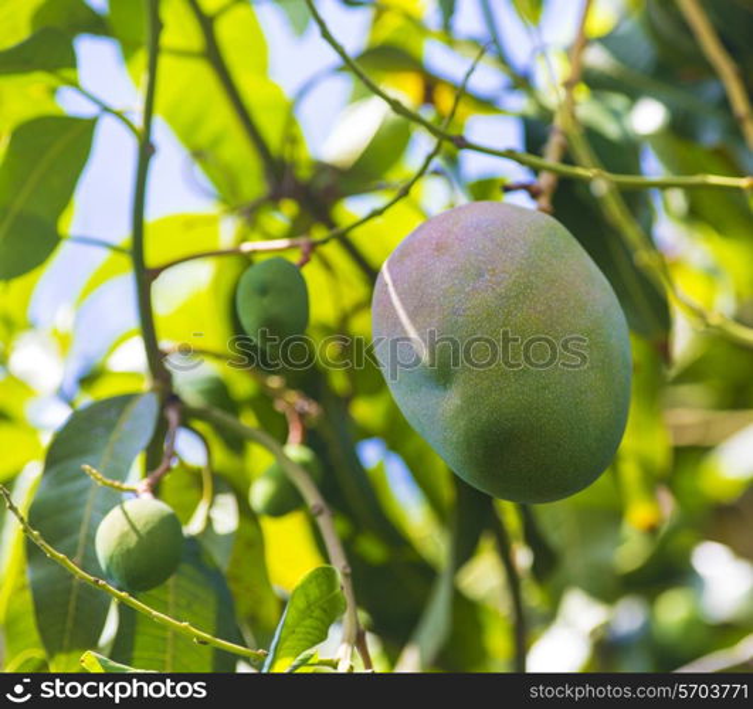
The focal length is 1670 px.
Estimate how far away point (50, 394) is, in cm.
82.9
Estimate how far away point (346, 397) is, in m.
0.830
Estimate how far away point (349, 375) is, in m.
0.826
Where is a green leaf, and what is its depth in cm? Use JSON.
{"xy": [81, 516], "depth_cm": 61.8}
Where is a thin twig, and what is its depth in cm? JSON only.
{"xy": [345, 229], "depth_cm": 62.3}
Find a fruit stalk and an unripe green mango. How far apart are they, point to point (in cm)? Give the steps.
Fruit stalk: at (314, 509), depth ~ 62.2 cm
Unripe green mango: at (514, 392), depth ~ 54.9 cm
Difference across the image ~ 8.2 cm
Depth difference = 62.2 - 54.9 = 7.3 cm
Straight-line distance = sqrt(difference across the image**2 + depth difference**2) = sqrt(8.2**2 + 7.3**2) = 11.0 cm
